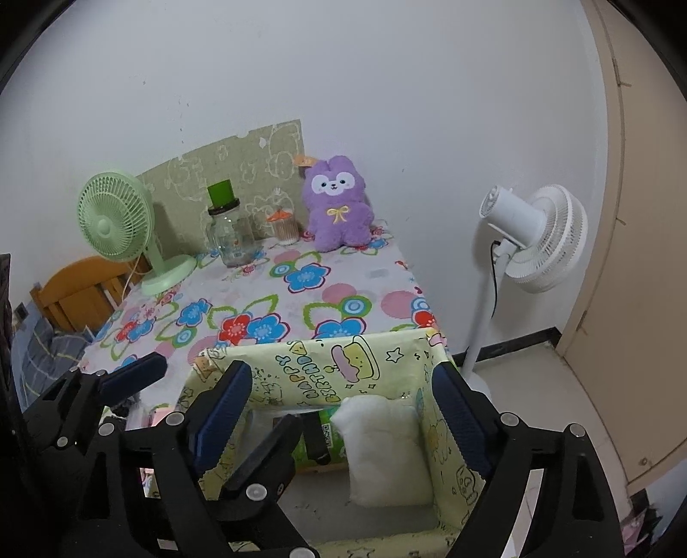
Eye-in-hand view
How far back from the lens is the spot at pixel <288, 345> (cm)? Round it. 19
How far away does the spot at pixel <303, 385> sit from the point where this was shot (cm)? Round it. 21
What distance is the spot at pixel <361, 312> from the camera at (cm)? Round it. 37
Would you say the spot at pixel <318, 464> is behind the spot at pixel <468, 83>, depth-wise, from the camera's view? no
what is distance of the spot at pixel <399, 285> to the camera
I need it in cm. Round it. 41
